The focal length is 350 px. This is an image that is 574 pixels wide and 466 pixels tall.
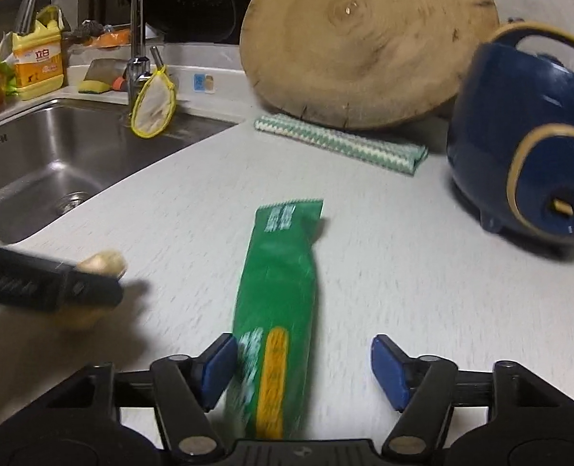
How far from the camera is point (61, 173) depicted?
80.1 cm

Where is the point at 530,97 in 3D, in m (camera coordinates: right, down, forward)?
(0.202, -0.119, 0.233)

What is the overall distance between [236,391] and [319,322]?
0.10 meters

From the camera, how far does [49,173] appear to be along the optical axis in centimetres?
79.4

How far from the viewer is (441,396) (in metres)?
0.07

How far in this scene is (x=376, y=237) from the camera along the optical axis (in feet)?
0.98

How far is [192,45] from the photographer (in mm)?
637

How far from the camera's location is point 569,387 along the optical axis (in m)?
0.17

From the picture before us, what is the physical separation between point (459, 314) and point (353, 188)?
185mm

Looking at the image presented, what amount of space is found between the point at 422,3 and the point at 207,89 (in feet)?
1.41

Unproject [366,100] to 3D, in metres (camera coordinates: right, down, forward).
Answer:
(0.105, -0.180, 0.451)

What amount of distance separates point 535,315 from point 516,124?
0.16m

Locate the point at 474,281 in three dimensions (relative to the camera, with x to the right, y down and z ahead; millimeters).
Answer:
(153, 38, 260)

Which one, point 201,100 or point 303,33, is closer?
point 303,33

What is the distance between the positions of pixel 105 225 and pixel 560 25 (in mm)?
616

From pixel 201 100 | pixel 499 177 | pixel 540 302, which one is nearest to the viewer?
pixel 540 302

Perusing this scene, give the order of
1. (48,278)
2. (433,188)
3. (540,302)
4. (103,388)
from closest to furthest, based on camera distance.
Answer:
(103,388)
(48,278)
(540,302)
(433,188)

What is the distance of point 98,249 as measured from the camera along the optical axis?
0.26m

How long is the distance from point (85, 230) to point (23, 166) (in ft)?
2.34

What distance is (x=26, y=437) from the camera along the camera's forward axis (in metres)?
0.05

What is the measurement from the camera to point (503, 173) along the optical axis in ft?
0.89

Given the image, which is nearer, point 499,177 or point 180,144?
point 499,177

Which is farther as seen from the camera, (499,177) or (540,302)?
(499,177)
